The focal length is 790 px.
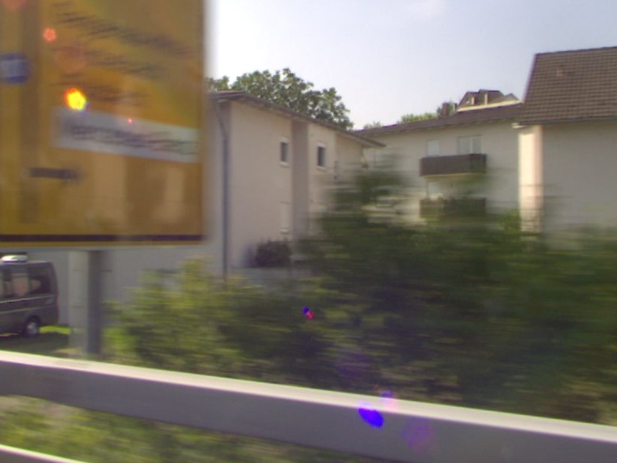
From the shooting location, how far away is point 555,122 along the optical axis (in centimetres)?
2642

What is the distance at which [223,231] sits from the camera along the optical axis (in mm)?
29134

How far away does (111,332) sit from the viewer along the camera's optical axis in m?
25.6

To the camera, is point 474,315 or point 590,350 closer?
point 590,350

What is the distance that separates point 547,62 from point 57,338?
20386mm

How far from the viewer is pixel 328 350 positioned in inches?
240

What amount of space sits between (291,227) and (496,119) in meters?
22.6

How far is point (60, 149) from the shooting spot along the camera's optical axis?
4993 mm

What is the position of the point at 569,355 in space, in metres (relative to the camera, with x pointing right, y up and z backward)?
(1.42, -0.66, -4.64)

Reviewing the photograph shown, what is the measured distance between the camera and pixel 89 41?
5239 mm

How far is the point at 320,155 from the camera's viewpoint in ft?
120

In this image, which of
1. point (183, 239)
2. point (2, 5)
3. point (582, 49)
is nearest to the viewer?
point (2, 5)

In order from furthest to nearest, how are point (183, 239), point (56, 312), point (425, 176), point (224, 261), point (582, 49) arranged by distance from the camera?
point (425, 176)
point (582, 49)
point (224, 261)
point (56, 312)
point (183, 239)

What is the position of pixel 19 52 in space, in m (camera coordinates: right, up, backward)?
(-1.78, 1.06, -4.67)

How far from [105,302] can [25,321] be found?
5792mm

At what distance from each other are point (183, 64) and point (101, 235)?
160cm

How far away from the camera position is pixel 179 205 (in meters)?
6.07

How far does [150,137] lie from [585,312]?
3.14 meters

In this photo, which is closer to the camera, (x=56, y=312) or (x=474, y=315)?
(x=474, y=315)

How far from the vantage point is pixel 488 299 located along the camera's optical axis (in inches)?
195

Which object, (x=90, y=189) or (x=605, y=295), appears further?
(x=90, y=189)

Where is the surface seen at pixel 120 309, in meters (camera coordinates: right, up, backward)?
(-7.46, -2.96, -30.78)

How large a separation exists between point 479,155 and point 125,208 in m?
48.6
